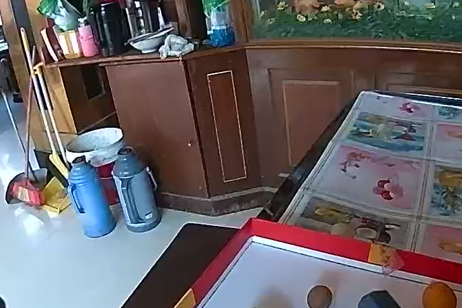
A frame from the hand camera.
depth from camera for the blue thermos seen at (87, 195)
It's roughly 173.1cm from the lens.
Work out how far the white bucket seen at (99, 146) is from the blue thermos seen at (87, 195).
That's roughly 30.4cm.
